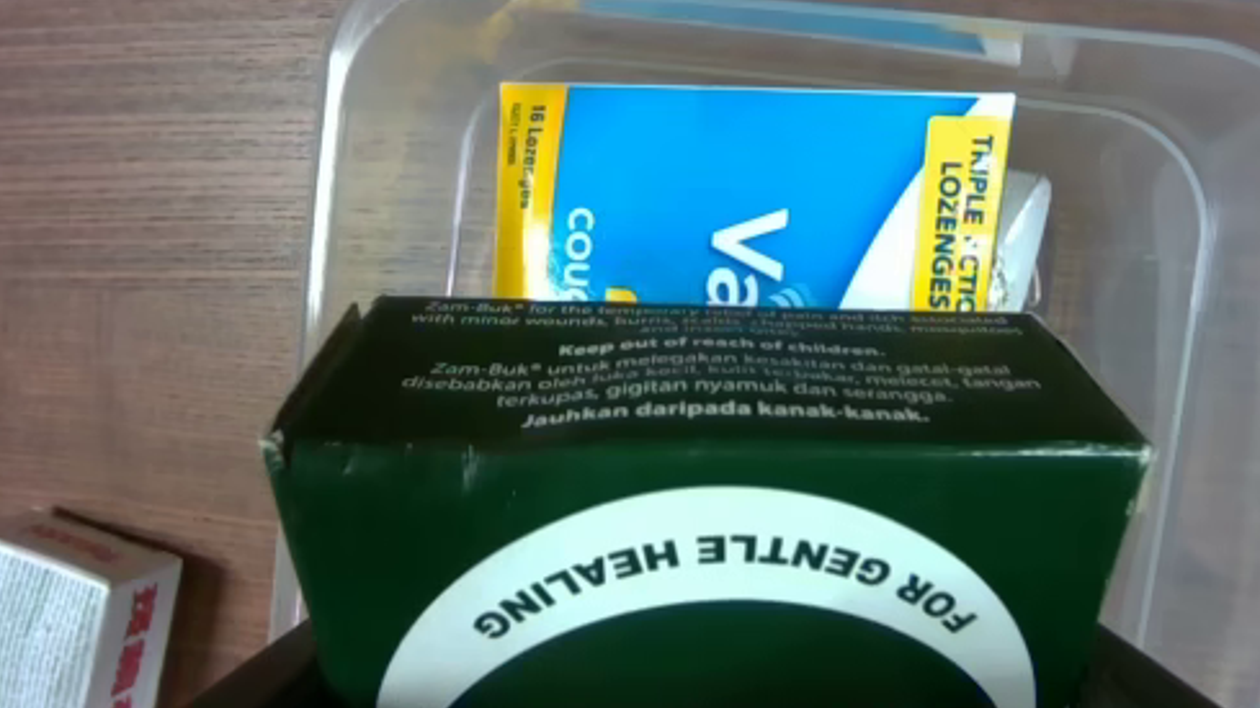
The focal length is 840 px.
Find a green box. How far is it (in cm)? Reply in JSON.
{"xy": [696, 534], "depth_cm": 6.2}
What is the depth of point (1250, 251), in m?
0.189
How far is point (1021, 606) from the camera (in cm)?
6.6
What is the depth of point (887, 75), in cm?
20.0
